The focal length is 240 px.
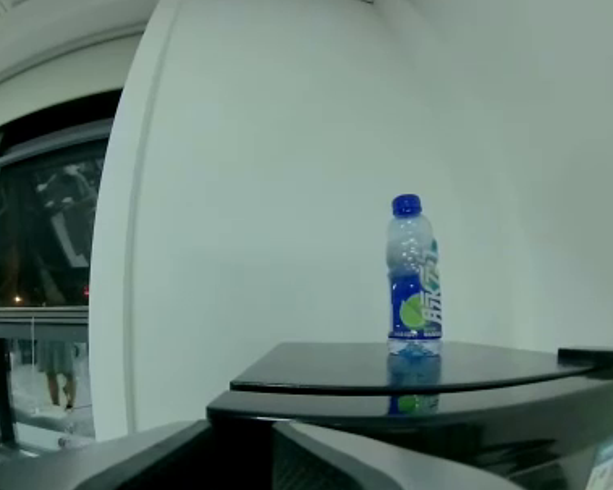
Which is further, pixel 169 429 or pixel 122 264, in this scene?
pixel 122 264

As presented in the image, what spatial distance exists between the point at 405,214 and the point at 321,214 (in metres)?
0.274

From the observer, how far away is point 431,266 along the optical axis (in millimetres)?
301

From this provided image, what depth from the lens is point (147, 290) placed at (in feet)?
1.510

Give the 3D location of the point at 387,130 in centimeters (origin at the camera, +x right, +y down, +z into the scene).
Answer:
(24.3, -34.1, 73.3)

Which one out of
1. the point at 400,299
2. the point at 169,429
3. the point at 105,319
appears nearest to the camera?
the point at 169,429

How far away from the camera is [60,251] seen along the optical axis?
2.190ft

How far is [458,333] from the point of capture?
1.944 feet

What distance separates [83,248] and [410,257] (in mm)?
1030

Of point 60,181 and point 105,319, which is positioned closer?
point 105,319

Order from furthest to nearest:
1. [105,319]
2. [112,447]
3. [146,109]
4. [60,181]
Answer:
[60,181], [146,109], [105,319], [112,447]

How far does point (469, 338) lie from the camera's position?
1.955 feet

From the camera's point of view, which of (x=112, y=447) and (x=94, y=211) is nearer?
(x=112, y=447)

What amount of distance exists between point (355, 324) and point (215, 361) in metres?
0.319

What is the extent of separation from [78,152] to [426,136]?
4.350 ft

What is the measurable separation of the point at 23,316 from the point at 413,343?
119.9 cm

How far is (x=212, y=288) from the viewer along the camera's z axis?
0.491 meters

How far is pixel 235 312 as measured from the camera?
1.595ft

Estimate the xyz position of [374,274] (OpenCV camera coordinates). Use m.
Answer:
(0.160, 0.064, 0.582)

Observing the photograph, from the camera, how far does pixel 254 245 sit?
0.541 metres

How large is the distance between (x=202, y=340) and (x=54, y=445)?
3.472 ft

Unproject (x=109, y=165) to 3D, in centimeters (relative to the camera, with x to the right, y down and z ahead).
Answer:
(-48.8, -23.6, 51.1)

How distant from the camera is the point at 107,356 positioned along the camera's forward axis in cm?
37.7
